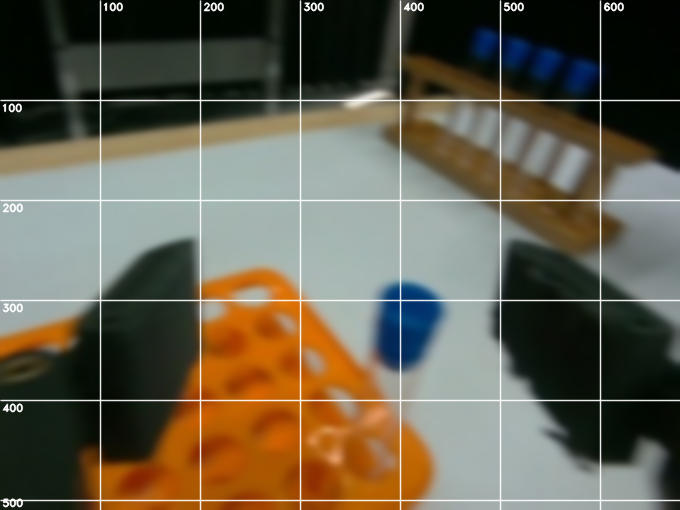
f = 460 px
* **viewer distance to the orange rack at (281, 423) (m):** 0.161
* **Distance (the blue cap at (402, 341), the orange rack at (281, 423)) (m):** 0.070
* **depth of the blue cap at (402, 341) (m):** 0.115
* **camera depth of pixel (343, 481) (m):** 0.145
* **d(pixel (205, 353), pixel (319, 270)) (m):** 0.140
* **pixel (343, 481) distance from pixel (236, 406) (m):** 0.044
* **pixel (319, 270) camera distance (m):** 0.309
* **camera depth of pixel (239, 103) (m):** 2.235
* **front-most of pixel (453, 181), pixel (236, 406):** pixel (236, 406)
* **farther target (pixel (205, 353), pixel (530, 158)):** pixel (530, 158)
